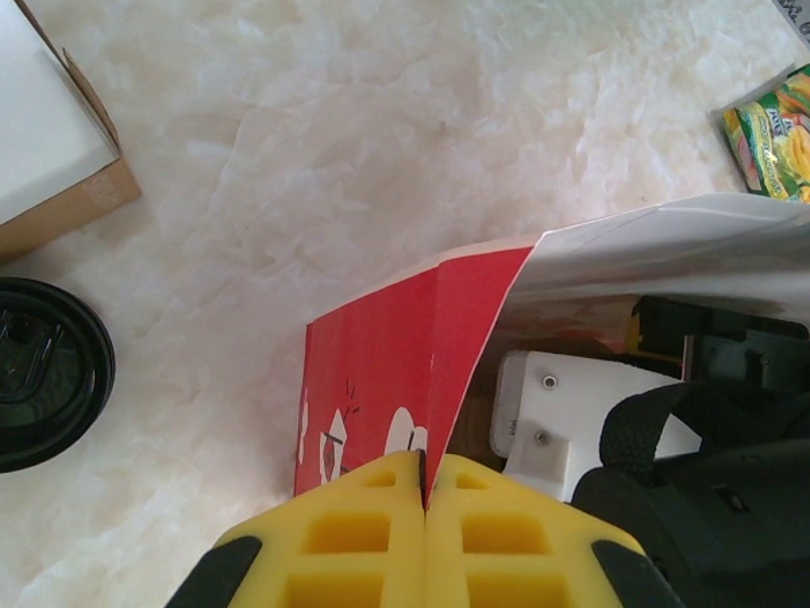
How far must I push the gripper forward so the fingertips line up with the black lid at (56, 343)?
Around 15 centimetres to go.
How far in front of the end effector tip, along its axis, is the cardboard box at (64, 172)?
18 centimetres in the pointing direction.
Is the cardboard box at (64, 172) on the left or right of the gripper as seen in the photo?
For the cardboard box at (64, 172), it's left.
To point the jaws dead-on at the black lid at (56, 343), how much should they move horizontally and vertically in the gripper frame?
The gripper should go 18 centimetres to the left and 7 centimetres down.
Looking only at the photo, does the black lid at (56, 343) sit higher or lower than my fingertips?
The black lid at (56, 343) is higher in the photo.
